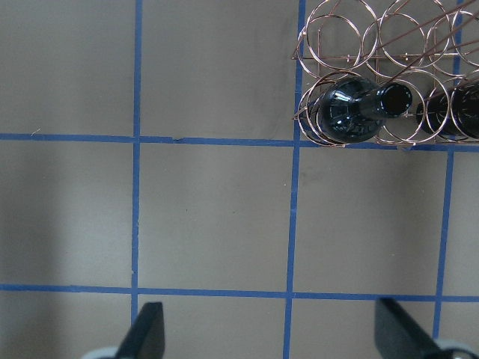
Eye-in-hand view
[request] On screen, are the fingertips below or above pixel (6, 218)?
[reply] below
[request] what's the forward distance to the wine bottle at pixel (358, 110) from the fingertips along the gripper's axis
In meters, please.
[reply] 0.185 meters
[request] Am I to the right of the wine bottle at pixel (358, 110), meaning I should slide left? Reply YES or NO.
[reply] NO
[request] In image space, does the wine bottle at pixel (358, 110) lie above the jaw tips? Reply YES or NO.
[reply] YES
